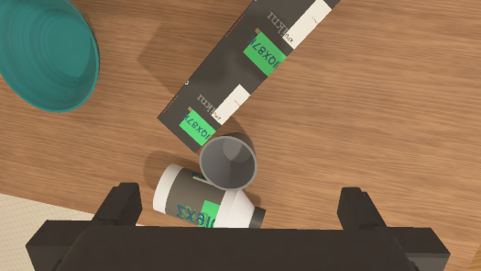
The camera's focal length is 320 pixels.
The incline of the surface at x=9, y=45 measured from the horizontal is 58°.
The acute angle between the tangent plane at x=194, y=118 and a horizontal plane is 0°.
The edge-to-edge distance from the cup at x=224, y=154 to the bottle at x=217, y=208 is 0.8 centimetres.
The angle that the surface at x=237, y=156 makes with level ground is 1°.
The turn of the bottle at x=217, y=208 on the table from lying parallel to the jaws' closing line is 14°.
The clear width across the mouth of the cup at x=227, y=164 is 5.8 centimetres.
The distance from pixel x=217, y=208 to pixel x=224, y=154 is 6.7 centimetres.
